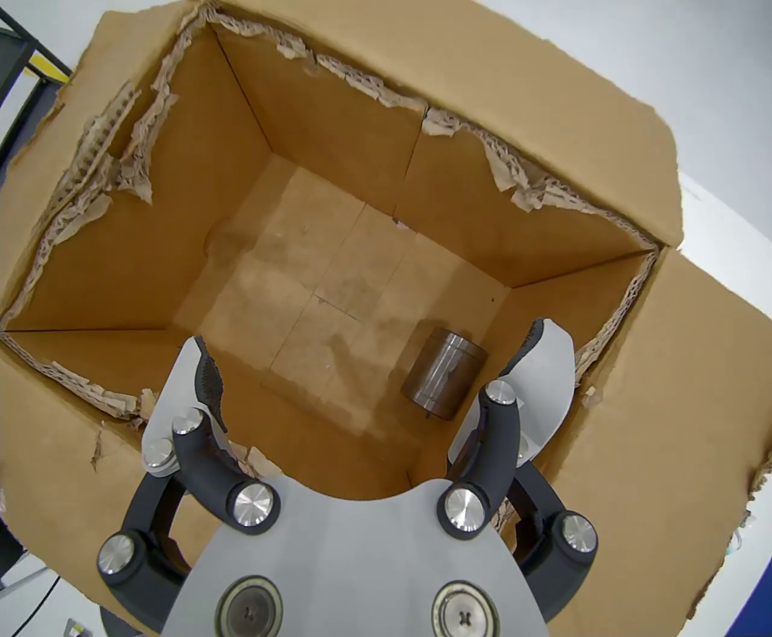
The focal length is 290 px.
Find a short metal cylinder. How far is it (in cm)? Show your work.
Position in the image: (449, 364)
Edge pixels: (424, 408), (462, 337)
Size in pixels = √((462 − 424)² + (408 − 337)²) = 81 px
Actual size ≈ 7.0 cm
Depth = focal length × actual size / size in pixels = 290 × 7.0 / 81 = 25.1 cm
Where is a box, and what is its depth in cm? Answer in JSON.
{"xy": [301, 184], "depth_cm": 30.3}
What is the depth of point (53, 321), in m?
0.172
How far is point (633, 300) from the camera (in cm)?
14.4
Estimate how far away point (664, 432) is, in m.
0.135
